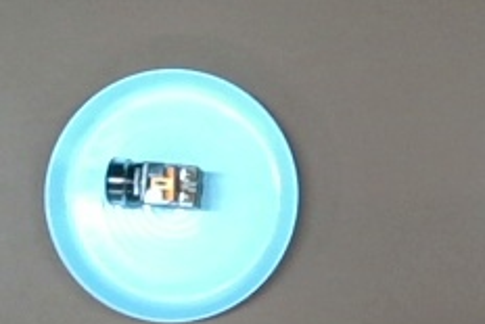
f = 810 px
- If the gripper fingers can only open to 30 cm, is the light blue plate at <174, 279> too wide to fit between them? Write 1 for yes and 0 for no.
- 0
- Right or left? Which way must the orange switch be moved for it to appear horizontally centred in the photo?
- Right.
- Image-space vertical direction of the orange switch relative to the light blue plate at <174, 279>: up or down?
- Up.
